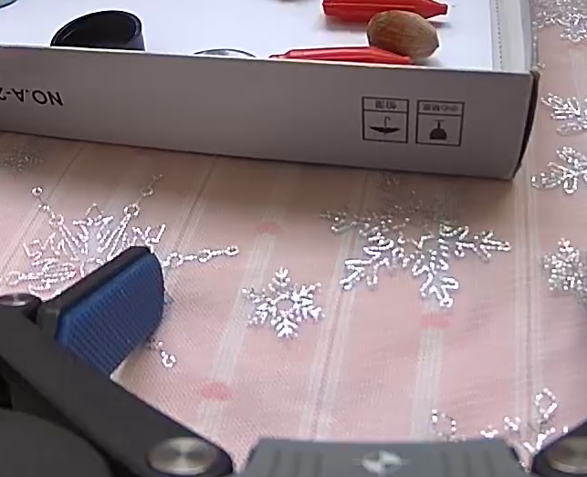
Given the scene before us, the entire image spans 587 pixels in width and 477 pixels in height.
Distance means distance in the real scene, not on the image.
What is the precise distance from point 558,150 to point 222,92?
98 millimetres

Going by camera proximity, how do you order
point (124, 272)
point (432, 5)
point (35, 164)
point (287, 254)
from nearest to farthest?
point (124, 272)
point (287, 254)
point (35, 164)
point (432, 5)

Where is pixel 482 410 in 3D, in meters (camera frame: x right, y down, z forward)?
(0.038, 0.037, 0.135)

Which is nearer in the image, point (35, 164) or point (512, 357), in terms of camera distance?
point (512, 357)

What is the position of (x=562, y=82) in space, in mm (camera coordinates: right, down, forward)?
(89, -50, 209)

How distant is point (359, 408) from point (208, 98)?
90 millimetres

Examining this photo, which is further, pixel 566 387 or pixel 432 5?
pixel 432 5

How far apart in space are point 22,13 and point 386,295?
0.206 m

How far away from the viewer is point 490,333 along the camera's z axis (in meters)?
0.148

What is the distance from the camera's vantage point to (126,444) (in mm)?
65

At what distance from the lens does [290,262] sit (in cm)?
16.8

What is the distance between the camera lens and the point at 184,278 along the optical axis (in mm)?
166

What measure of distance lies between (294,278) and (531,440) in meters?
0.067

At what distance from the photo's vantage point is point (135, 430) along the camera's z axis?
0.067 metres

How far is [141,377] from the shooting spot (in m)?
0.148

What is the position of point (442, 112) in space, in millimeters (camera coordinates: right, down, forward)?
(37, -31, 167)

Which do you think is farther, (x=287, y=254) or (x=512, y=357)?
(x=287, y=254)

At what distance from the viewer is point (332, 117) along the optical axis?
0.174 m

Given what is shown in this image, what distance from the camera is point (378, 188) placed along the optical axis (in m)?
0.182

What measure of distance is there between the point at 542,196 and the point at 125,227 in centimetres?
11.2

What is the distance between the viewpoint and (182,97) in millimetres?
180

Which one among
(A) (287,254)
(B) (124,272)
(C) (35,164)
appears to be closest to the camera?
(B) (124,272)
